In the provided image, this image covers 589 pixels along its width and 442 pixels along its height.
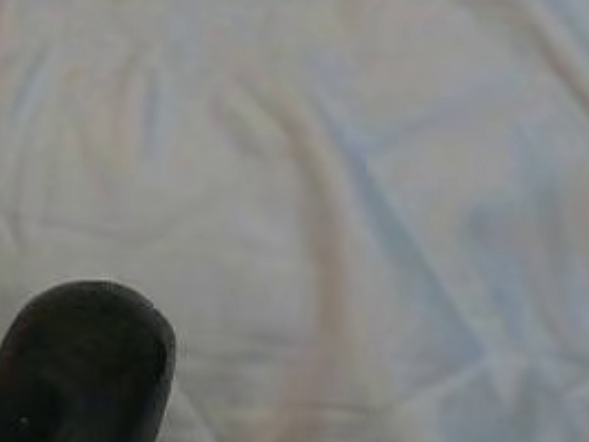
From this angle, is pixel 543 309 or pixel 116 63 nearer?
pixel 543 309

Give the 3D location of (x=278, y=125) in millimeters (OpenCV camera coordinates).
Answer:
(-5, -37, 365)

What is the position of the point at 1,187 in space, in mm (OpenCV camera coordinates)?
(-112, -12, 361)

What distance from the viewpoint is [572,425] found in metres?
0.295

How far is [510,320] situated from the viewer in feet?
1.021

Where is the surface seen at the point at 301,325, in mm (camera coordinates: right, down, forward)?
(3, 37, 317)

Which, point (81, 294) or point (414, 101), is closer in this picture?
point (81, 294)

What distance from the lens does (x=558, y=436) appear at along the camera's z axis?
0.294 metres

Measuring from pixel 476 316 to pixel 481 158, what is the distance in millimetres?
68

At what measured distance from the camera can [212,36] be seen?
40.1 centimetres

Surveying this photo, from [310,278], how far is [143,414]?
23.1cm

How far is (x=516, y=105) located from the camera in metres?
0.364

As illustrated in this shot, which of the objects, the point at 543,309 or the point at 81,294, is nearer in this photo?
the point at 81,294

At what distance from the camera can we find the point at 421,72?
37.9 centimetres

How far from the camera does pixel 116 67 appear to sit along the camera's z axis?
1.285ft

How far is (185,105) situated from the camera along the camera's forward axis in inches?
14.79

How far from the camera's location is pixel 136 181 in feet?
1.167

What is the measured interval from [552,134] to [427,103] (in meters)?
0.051

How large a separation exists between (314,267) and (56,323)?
0.236 metres

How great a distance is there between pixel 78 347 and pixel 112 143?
0.287 m

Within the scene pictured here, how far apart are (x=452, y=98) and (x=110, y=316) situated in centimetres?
29.1

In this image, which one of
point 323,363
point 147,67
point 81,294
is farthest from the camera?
point 147,67

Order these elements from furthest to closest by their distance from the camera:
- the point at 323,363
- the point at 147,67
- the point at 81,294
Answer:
the point at 147,67 > the point at 323,363 > the point at 81,294
